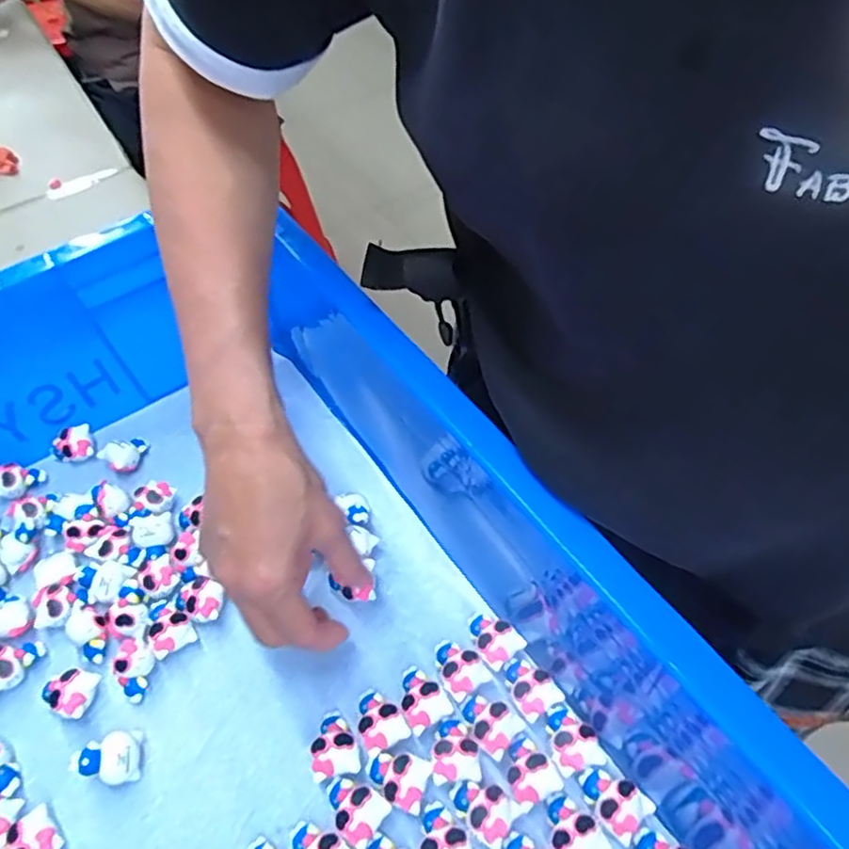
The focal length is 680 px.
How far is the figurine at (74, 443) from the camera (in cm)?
50.9
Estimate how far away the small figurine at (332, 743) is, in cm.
37.0
